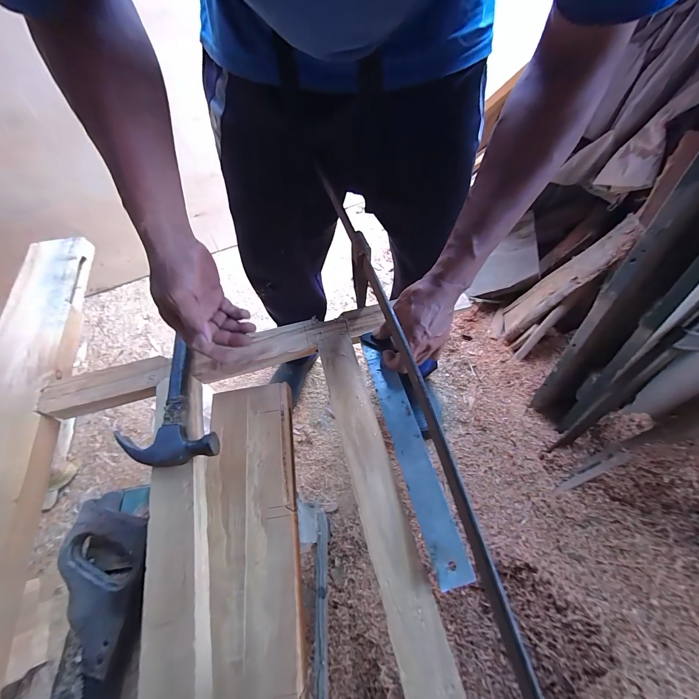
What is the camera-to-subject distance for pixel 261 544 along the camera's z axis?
1.108 ft

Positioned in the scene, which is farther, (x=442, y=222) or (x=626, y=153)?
(x=626, y=153)

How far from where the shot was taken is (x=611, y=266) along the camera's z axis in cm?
71.0

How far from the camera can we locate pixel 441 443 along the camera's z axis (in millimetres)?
244

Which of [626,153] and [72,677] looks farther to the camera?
[626,153]

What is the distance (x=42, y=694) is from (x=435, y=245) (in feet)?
4.107

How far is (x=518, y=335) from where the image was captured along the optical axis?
901 millimetres

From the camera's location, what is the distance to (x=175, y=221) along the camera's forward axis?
1.060ft

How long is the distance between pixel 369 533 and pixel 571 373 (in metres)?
0.574

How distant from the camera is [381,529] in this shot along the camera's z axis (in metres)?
0.317

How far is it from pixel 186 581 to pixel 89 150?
1.280 metres

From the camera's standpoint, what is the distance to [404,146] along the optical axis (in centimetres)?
42.1

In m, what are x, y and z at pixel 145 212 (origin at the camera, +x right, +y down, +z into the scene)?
(-0.210, -0.141, 0.303)

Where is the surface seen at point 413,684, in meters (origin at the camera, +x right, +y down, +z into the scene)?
(0.056, 0.293, 0.258)

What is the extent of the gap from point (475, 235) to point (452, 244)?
0.027 meters

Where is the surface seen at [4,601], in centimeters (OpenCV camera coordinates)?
(-36.9, 26.9, 31.5)

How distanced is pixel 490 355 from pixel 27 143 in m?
1.523

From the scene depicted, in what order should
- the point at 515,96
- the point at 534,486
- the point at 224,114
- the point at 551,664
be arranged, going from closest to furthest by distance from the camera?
the point at 515,96, the point at 224,114, the point at 551,664, the point at 534,486

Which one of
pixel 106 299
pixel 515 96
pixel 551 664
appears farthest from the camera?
pixel 106 299

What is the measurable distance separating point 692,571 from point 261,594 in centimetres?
67.1

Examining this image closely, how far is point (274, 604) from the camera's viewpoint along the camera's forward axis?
31.0 cm

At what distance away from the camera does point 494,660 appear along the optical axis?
0.545m
